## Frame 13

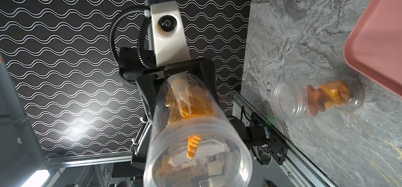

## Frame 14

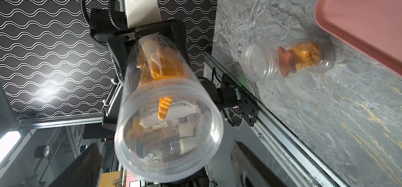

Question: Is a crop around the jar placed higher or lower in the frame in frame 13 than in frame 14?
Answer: Lower.

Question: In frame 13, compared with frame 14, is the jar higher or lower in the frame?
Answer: Lower.

